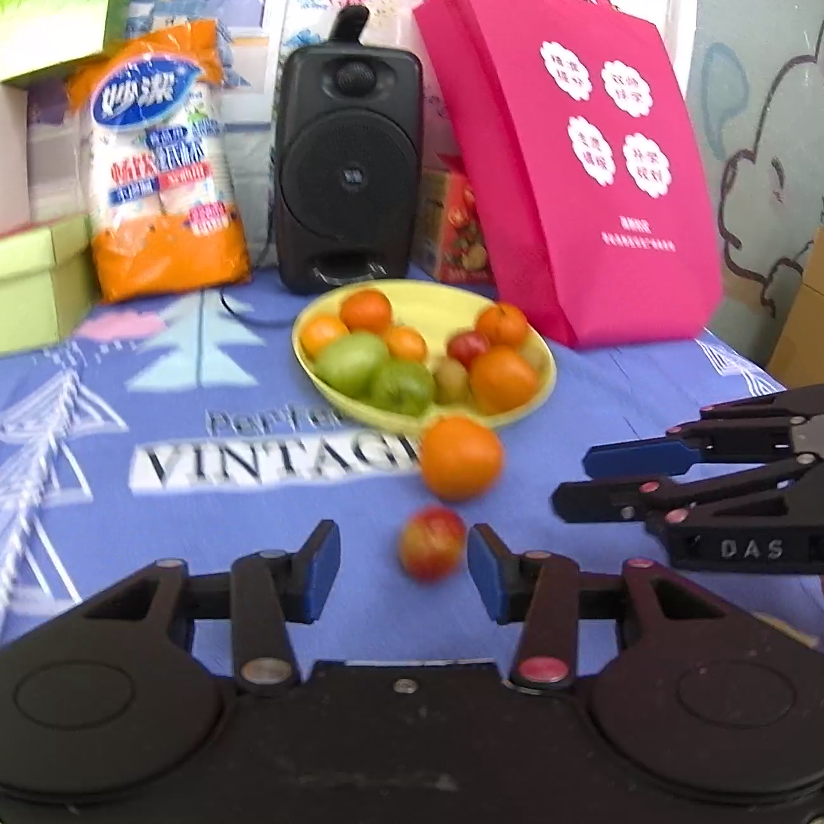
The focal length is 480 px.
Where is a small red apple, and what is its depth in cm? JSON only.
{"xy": [433, 541], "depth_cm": 18.6}
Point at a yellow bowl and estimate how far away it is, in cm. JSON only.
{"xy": [536, 387], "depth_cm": 28.4}
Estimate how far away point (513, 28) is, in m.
0.326
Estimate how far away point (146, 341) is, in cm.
32.0
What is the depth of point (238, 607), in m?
0.076
